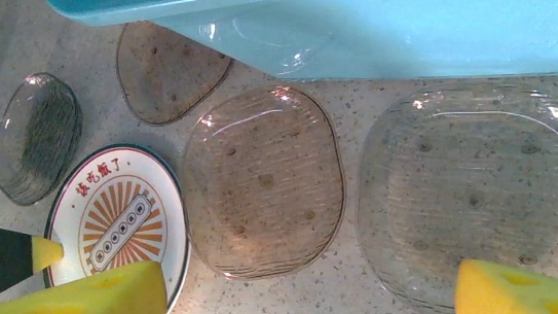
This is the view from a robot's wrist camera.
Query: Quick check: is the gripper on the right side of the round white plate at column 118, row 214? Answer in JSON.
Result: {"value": true}
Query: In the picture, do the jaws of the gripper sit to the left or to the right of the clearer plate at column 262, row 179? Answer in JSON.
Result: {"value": "right"}
